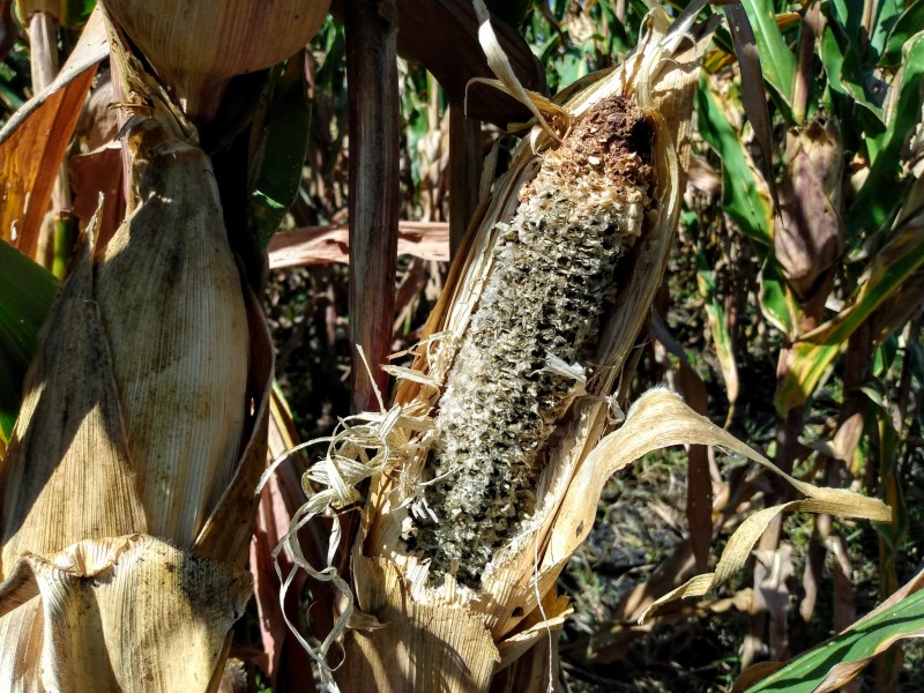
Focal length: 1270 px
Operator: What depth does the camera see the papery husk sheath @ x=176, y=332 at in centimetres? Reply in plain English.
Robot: The papery husk sheath @ x=176, y=332 has a depth from the camera of 45.8 cm.
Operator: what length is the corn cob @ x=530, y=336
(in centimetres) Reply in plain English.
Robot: End to end, the corn cob @ x=530, y=336 spans about 18.7 cm.
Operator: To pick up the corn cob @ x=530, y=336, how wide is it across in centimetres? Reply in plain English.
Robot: In reality, the corn cob @ x=530, y=336 is 4.3 cm wide.
